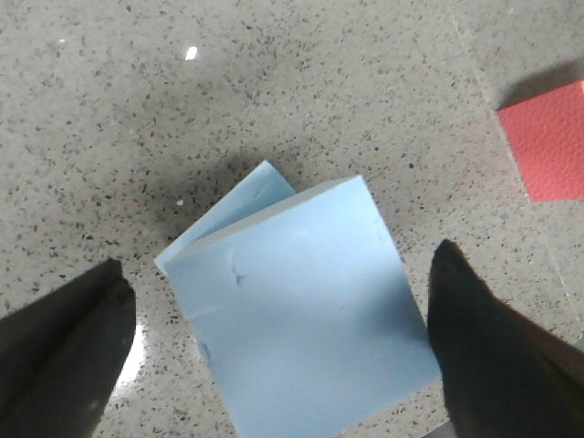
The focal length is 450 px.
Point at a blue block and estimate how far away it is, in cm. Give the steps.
Location: (295, 297)
Opposite edges: (207, 360), (402, 270)
Span in pixels = sqrt((402 - 207)**2 + (360 - 270)**2) = 215 px
Physical span ~ 5.7 cm
Depth = focal length * physical span / span in pixels = 450 * 5.7 / 215 = 11.9 cm
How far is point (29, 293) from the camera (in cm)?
21.0
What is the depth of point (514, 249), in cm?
27.0
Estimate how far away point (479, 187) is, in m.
0.267
